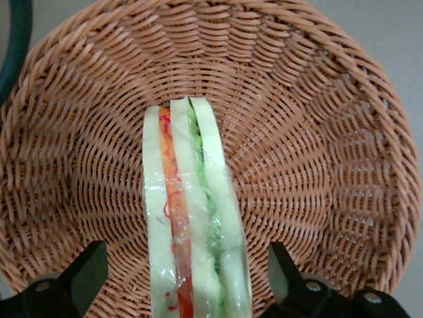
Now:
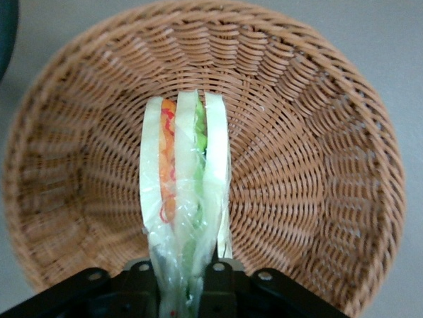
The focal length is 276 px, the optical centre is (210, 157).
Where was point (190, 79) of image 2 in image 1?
[180, 71]
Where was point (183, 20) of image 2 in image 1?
[168, 4]
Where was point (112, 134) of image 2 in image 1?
[101, 135]
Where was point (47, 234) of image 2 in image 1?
[36, 248]
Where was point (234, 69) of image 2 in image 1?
[227, 57]
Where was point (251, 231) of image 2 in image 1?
[257, 229]
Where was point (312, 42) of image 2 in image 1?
[308, 18]
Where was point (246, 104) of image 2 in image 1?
[242, 93]
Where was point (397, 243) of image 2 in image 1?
[415, 230]
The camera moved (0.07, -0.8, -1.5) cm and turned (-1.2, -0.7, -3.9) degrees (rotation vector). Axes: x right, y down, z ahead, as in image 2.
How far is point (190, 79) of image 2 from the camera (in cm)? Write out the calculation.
Match in image 1: (180, 71)
Lens distortion: small
With the camera's turn undone = (180, 71) rotated by (1.2, 0.7, 3.9) degrees = (189, 63)
Disparity in y = 63 − 79 = -16 px
Pixels from centre = 63 − 157 = -94 px
Depth = (focal length × move down − pixels from centre × move ahead) ÷ disparity = (276 × (-0.8) − (-94) × (-1.5)) ÷ (-16) = (-220.8 − 141) ÷ (-16) = -361.8 ÷ (-16) = 22.6 cm
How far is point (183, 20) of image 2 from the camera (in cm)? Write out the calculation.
Match in image 1: (168, 4)
Lens distortion: small
With the camera's turn undone = (168, 4) rotated by (1.2, 0.7, 3.9) degrees = (182, -6)
Disparity in y = -6 − 20 = -26 px
Pixels from centre = -6 − 157 = -163 px
Depth = (focal length × move down − pixels from centre × move ahead) ÷ disparity = (276 × (-0.8) − (-163) × (-1.5)) ÷ (-26) = (-220.8 − 244.5) ÷ (-26) = -465.3 ÷ (-26) = 17.9 cm
